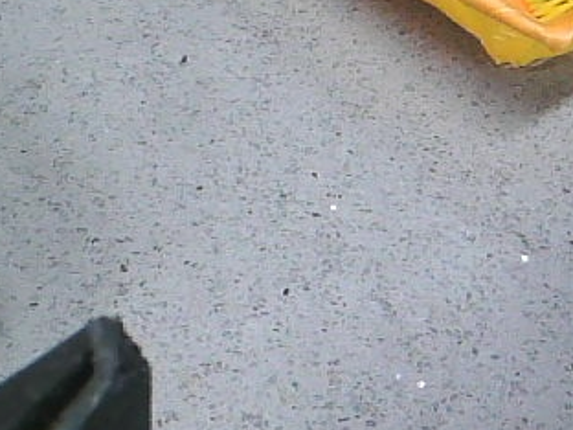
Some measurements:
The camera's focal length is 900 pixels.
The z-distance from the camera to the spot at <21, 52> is 43 centimetres.
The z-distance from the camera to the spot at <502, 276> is 35 centimetres.
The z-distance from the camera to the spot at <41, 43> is 43 centimetres.
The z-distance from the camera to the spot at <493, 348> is 33 centimetres.
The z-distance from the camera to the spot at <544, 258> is 35 centimetres.
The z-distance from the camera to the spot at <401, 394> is 32 centimetres.
